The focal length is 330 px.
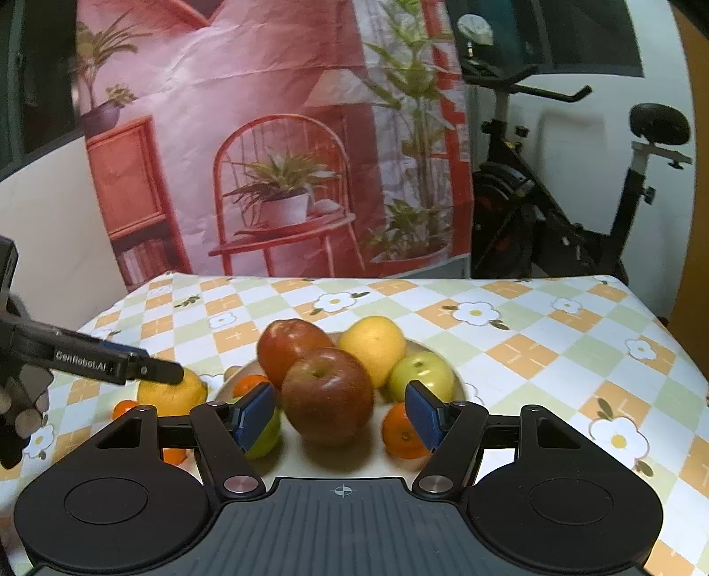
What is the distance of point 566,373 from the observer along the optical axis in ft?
0.776

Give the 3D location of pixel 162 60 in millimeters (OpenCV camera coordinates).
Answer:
(-471, -664, 595)

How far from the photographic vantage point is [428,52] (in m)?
0.850

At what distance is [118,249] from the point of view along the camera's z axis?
2.478ft

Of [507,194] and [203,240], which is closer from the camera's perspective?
[203,240]

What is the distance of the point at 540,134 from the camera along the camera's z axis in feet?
3.492

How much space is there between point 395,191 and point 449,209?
238 millimetres

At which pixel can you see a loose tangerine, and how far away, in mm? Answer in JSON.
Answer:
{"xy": [401, 432], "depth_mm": 186}

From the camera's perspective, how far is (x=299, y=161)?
875 millimetres

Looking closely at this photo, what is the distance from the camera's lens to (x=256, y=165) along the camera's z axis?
2.738 ft

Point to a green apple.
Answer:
(423,375)

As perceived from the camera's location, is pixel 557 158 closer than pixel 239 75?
No

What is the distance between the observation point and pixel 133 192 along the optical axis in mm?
717

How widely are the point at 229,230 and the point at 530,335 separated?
2.656ft

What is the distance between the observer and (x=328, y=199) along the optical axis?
95.6cm

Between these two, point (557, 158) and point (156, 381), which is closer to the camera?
point (156, 381)

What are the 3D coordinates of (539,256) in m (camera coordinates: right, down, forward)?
(0.752, -0.199, 1.069)

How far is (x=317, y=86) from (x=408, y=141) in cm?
35.1

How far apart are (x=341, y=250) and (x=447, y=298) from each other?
681mm
